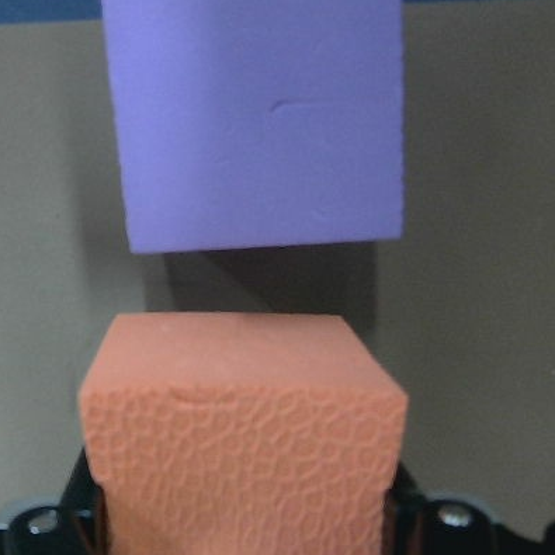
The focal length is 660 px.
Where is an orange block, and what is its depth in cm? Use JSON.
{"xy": [245, 453], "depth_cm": 12.4}
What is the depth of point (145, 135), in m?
0.142
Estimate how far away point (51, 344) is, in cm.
21.9
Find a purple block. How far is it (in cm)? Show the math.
Position in the image: (259, 103)
Edge pixels: (114, 110), (403, 95)
Span in pixels = sqrt((403 - 114)^2 + (110 - 95)^2) = 289 px
Physical span ≈ 6.0 cm
Distance from the camera = focal length * physical span / span in pixels = 660 * 6.0 / 289 = 13.7 cm
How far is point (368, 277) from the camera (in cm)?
20.6
